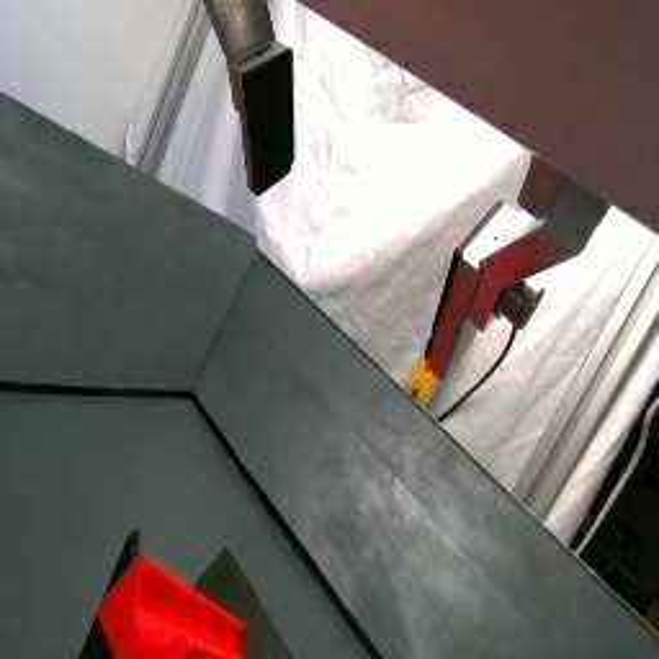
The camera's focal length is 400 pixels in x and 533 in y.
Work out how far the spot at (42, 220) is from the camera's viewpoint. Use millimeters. 389
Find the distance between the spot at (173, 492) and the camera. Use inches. 15.2
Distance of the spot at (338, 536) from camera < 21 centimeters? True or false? False
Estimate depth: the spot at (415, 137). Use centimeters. 66.5
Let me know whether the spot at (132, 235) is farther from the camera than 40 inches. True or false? False
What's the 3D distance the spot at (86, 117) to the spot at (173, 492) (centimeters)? 80.3
